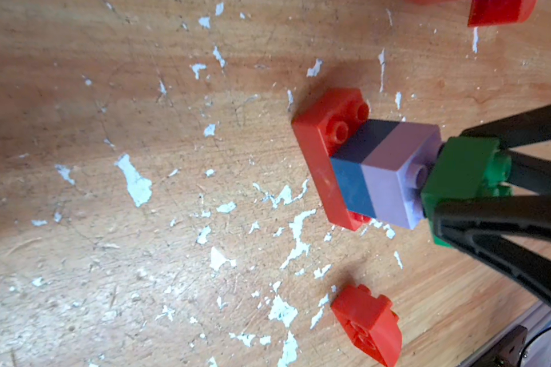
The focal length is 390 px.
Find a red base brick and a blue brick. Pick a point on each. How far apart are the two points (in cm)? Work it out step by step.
Red base brick: at (324, 151), depth ≈ 18.3 cm
Blue brick: at (352, 174), depth ≈ 17.8 cm
Offset across the image ≈ 1.6 cm
Depth offset = 18.3 - 17.8 = 0.5 cm
Total distance = √(offset across the image² + depth offset²) = √(1.6² + 0.5²) = 1.7 cm
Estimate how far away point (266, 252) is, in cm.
20.0
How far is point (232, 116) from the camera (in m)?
0.168
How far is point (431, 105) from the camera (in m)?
0.257
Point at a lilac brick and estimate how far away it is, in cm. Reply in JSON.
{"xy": [400, 174], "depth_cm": 15.8}
